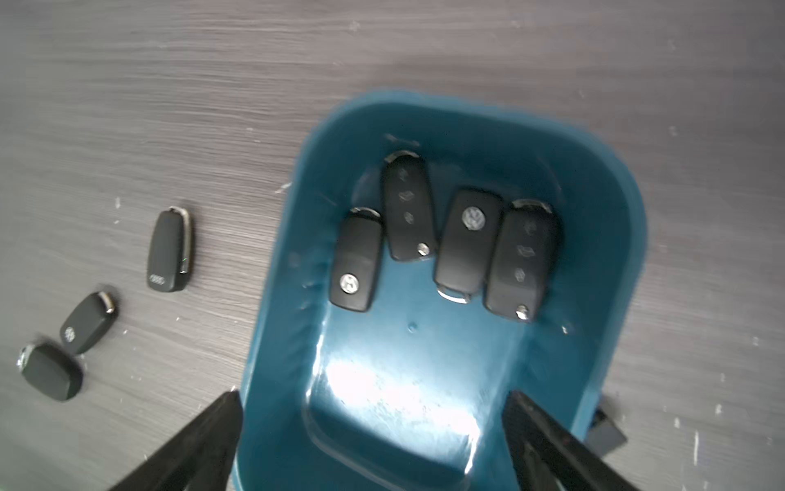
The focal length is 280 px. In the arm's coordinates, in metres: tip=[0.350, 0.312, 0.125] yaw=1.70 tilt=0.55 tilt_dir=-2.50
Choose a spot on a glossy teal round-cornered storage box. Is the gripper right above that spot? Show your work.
Glossy teal round-cornered storage box: at (374, 394)
Going straight down, the gripper lands at: (424, 325)
Error right in the image: about -0.037 m
Error up in the image: about -0.051 m
Image right, in the arm's axes = (cos(yaw), sin(yaw)) = (cos(1.70), sin(1.70)) = (-0.129, 0.992)
Image up, in the arm's axes = (-sin(yaw), cos(yaw)) = (-0.992, -0.129)
Move = error right * image right + error up * image up = -0.037 * (-0.129, 0.992) + (-0.051) * (-0.992, -0.129) = (0.055, -0.030) m
Target = tip + move = (0.350, 0.312) + (0.055, -0.030) = (0.405, 0.282) m
Distance to move = sqrt(0.055^2 + (-0.030)^2) = 0.063 m
Lined up (within 0.02 m)? 0.063 >= 0.02, so no
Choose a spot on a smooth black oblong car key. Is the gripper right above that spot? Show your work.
Smooth black oblong car key: at (530, 232)
Going straight down, the gripper lands at: (424, 325)
Error right in the image: about 0.063 m
Error up in the image: about 0.060 m
Image right, in the arm's axes = (cos(yaw), sin(yaw)) = (cos(1.70), sin(1.70)) = (-0.129, 0.992)
Image up, in the arm's axes = (-sin(yaw), cos(yaw)) = (-0.992, -0.129)
Move = error right * image right + error up * image up = 0.063 * (-0.129, 0.992) + 0.060 * (-0.992, -0.129) = (-0.068, 0.055) m
Target = tip + move = (0.350, 0.312) + (-0.068, 0.055) = (0.282, 0.367) m
Distance to move = sqrt((-0.068)^2 + 0.055^2) = 0.087 m
Lined up (within 0.02 m)? 0.087 >= 0.02, so no
